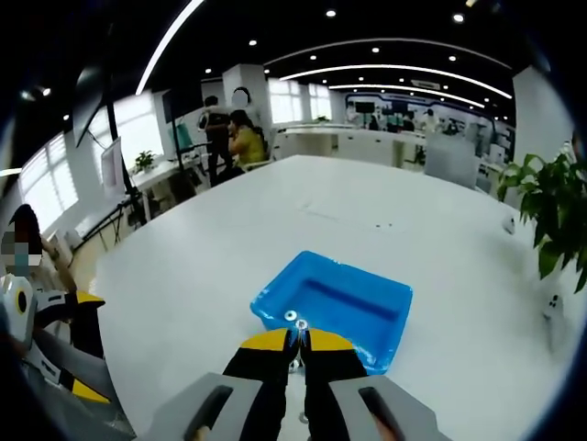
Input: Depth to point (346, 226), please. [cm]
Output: 42.9cm
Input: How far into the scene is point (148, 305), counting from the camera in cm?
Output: 26.9cm
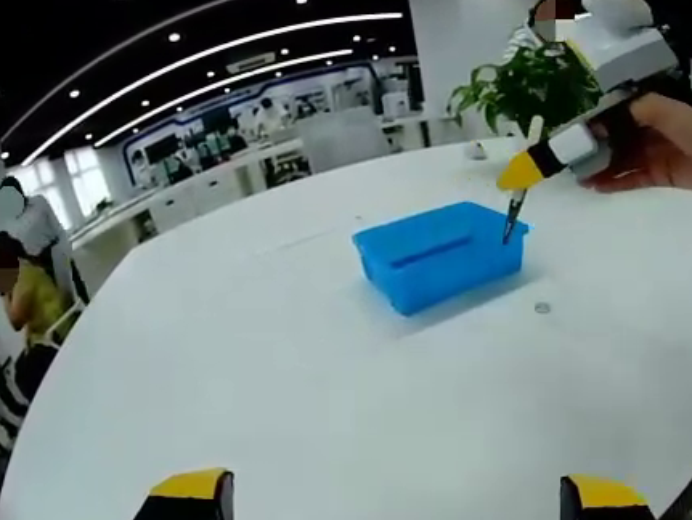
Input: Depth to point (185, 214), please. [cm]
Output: 247.9cm
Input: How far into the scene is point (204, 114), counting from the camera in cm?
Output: 472.2cm
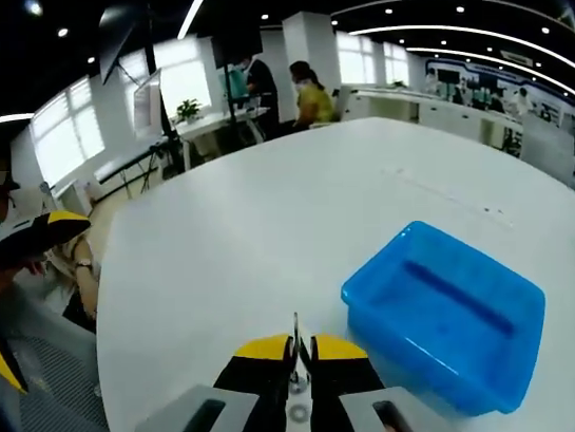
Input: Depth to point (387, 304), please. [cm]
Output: 18.3cm
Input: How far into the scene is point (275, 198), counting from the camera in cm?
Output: 39.3cm
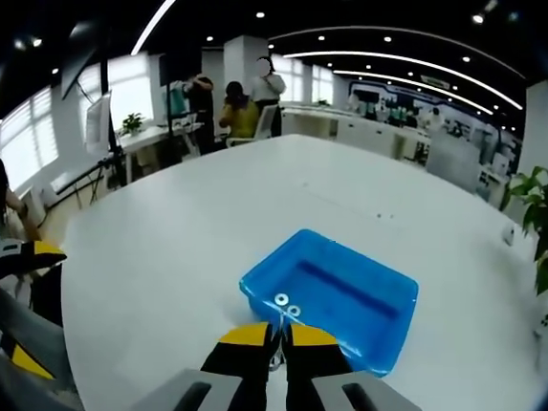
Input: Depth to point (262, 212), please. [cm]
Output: 40.0cm
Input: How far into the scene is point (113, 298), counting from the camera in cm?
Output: 20.4cm
